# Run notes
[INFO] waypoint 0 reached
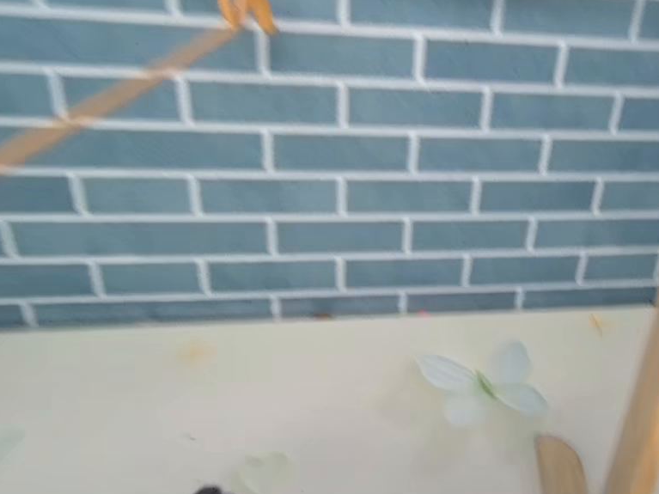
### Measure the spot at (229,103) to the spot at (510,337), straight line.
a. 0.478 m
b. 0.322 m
b

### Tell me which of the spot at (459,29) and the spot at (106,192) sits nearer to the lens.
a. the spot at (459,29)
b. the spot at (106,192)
a

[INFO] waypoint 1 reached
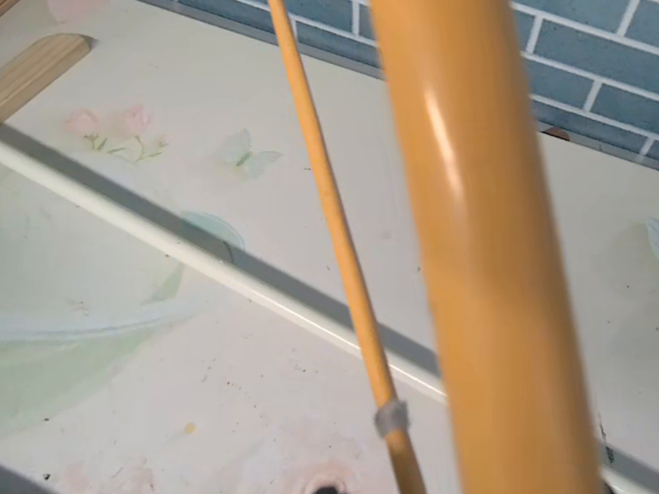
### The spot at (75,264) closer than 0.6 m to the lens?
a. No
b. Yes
b

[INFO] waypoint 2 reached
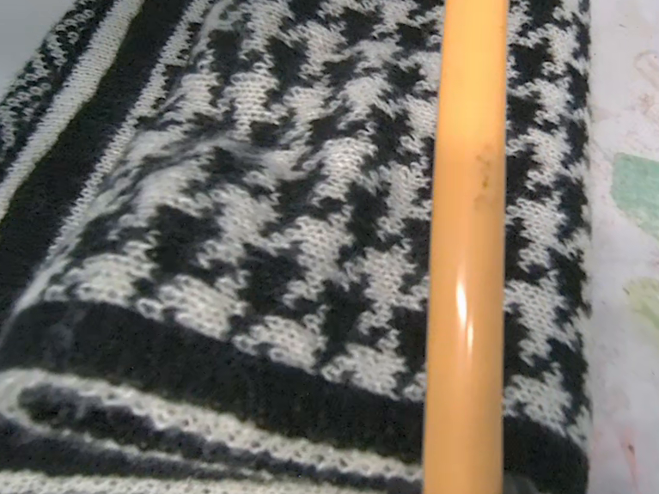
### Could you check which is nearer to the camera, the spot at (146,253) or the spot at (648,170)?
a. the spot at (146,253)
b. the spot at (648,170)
a

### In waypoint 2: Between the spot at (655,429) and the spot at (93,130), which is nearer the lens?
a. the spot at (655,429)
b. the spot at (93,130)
a

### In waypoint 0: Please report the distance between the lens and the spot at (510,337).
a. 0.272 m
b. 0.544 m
b

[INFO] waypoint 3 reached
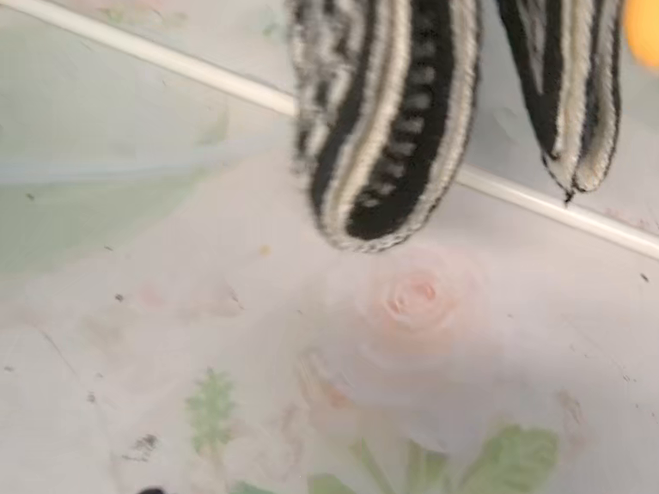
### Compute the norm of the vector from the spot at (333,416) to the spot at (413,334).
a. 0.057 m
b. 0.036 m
a

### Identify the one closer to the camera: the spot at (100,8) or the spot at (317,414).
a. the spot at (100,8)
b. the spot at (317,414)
b

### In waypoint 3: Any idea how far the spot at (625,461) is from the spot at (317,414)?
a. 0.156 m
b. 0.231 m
a

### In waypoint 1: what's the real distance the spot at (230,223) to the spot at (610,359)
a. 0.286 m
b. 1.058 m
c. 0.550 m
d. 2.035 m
a

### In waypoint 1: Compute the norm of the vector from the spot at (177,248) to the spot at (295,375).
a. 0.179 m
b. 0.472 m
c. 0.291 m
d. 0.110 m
d

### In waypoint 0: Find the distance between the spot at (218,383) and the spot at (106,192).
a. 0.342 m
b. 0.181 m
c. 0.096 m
b

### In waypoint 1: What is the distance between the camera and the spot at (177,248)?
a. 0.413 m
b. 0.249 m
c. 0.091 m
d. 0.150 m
a

